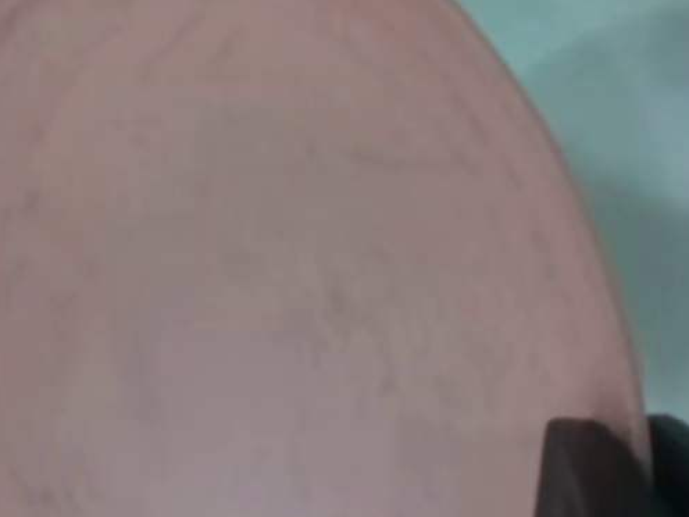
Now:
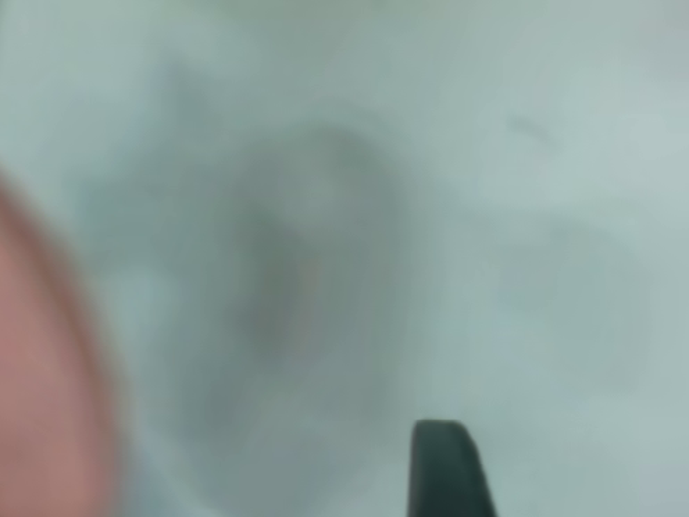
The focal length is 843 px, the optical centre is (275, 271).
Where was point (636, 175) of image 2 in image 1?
out of view
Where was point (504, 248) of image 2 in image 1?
out of view
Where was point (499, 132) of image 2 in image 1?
out of view
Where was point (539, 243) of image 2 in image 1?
out of view
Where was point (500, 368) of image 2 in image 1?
out of view
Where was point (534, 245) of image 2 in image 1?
out of view
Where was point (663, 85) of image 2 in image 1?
out of view
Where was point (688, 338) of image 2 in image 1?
out of view
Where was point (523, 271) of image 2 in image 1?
out of view
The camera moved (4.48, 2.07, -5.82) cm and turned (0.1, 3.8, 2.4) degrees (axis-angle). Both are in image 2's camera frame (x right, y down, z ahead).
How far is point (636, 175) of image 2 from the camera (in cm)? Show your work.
Match in image 1: out of view, so can't triangulate
Estimated depth ≈ 23.9 cm
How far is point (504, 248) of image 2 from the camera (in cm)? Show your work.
Match in image 1: out of view, so can't triangulate
Estimated depth ≈ 27.2 cm
